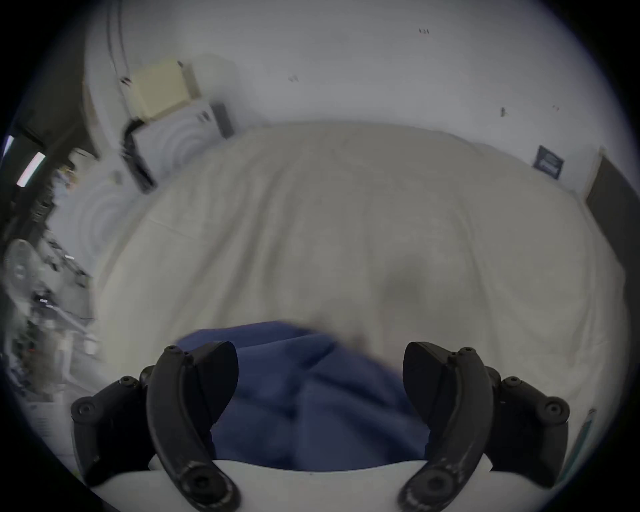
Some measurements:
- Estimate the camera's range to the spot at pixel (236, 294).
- Roughly 21.0 centimetres
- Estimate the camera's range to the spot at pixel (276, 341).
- Roughly 16.8 centimetres
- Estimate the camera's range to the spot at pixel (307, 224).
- Roughly 26.3 centimetres
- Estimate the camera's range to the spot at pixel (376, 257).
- Roughly 21.6 centimetres
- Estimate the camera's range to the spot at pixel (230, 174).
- Roughly 41.3 centimetres
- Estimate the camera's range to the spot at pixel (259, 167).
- Roughly 40.3 centimetres
